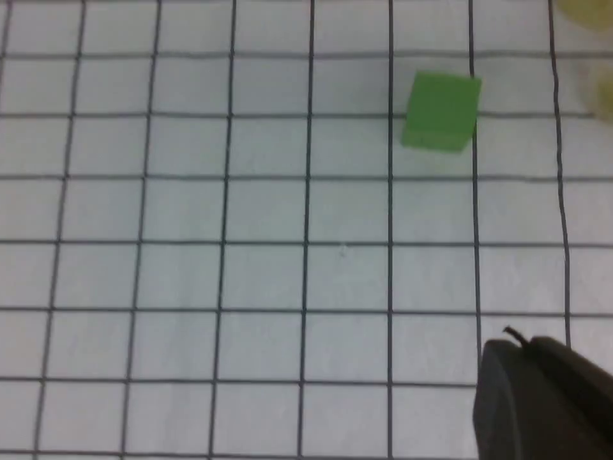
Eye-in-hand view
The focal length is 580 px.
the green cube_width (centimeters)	4
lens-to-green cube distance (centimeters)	31
